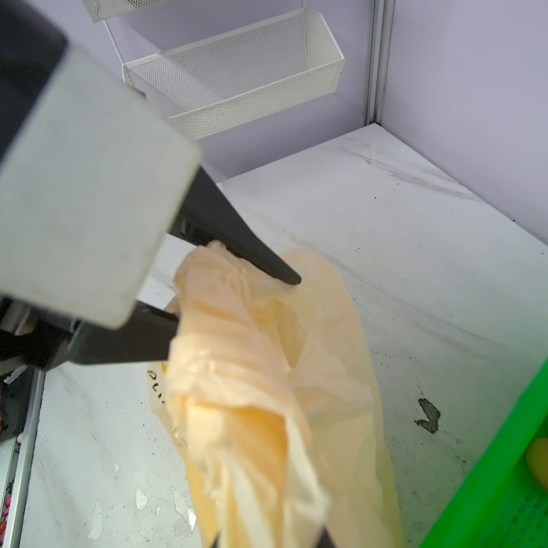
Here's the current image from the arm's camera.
Question: If the gripper swept sideways toward the dark stain @ column 430, row 409, which of its sides, left or right, would the gripper reach last, as seen from the camera?
Answer: right

Question: For someone behind the camera facing the same way, is the dark stain @ column 430, row 409 on their right-hand side?
Answer: yes

